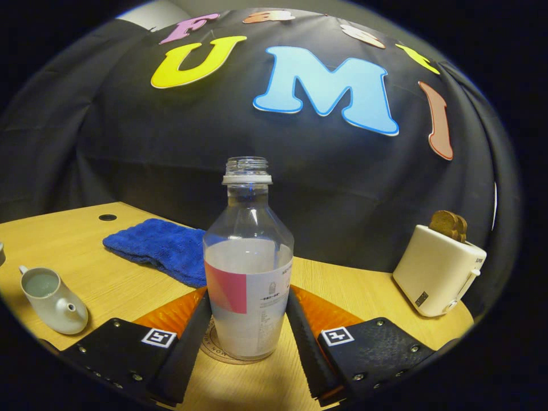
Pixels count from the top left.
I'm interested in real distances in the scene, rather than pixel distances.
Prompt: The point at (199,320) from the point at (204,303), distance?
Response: 1.7 cm

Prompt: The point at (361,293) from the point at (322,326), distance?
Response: 27.5 cm

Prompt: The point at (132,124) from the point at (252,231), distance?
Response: 66.7 cm

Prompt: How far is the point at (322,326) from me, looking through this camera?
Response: 7.9 cm

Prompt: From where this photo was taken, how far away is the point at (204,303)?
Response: 10.3 cm

